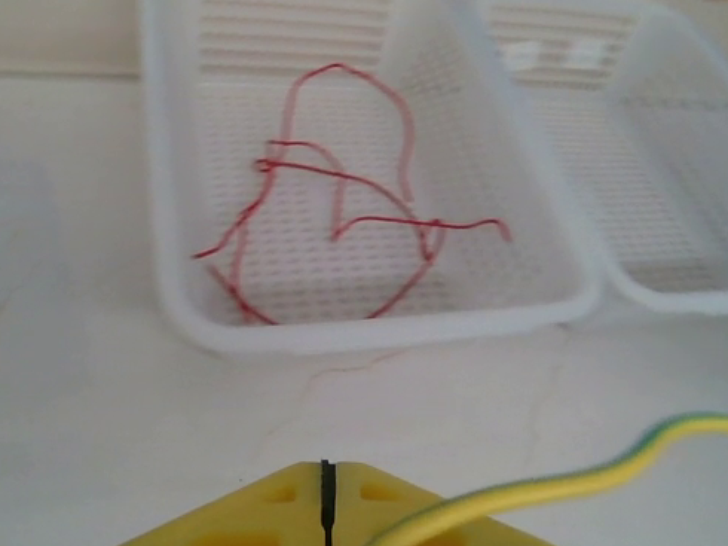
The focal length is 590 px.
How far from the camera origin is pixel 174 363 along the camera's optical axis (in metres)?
0.370

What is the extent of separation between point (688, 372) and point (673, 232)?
0.149m

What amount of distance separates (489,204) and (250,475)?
0.254 metres

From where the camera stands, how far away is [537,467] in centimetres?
40.0

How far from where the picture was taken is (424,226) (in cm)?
48.2

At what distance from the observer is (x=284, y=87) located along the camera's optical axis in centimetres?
53.7

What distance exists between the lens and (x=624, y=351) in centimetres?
47.7

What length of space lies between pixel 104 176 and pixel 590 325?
39.1 centimetres

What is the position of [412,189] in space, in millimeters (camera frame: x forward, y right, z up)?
(504, 40, 71)

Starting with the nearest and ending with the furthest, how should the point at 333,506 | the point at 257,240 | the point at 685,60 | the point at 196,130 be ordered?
1. the point at 333,506
2. the point at 257,240
3. the point at 196,130
4. the point at 685,60

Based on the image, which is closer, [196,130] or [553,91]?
[196,130]

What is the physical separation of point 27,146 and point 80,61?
11.2cm

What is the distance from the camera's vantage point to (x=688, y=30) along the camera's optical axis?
597 mm

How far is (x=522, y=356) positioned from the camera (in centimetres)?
44.8

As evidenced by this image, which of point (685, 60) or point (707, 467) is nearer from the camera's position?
point (707, 467)

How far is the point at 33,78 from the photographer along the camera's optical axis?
0.475 metres

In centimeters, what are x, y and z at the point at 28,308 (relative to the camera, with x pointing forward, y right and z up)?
(36.3, -21.8, -2.3)

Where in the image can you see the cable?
(560, 487)
